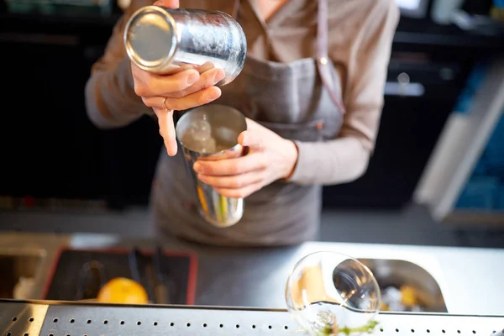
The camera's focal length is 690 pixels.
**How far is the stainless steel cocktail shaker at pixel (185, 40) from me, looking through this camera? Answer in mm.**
Roughly 688 mm from the viewpoint.

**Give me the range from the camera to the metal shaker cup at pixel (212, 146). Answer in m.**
Around 0.938 m.

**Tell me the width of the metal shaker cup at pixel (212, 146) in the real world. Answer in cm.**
Something like 7.8 cm.

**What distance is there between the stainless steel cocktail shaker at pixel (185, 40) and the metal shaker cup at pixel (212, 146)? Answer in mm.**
The distance is about 268 mm.

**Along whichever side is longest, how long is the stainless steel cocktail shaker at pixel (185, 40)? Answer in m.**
close to 0.123 m

